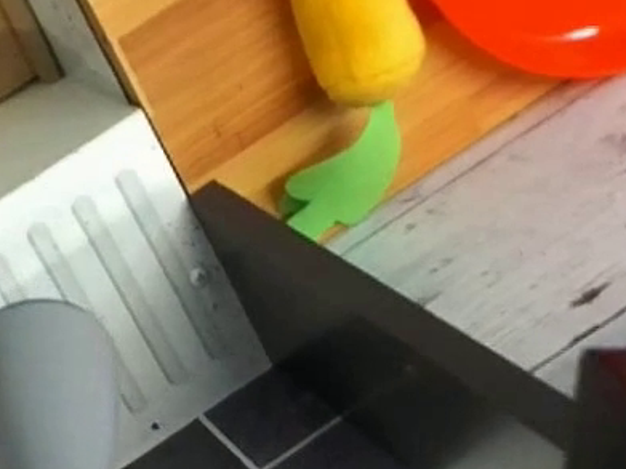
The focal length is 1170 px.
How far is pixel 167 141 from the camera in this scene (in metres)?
0.42

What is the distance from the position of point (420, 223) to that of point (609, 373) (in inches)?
11.33

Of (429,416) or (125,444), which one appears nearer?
(429,416)

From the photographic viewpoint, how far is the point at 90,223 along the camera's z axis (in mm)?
409

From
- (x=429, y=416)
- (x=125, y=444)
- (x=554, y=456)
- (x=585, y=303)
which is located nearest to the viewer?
(x=554, y=456)

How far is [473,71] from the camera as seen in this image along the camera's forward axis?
0.47 meters

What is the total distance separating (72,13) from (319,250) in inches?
5.18

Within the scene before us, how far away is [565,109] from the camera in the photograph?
477mm

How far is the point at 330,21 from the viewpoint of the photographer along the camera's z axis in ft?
1.32

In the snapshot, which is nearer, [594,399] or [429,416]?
[594,399]

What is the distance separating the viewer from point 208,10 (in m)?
0.41

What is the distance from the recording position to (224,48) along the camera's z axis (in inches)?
16.39

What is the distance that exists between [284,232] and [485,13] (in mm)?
126

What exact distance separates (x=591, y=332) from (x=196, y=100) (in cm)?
15.1

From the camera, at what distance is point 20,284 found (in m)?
0.40

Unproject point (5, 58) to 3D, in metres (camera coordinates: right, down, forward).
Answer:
(-0.128, -0.075, 0.481)

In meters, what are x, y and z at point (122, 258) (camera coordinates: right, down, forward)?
(-0.068, 0.008, 0.418)
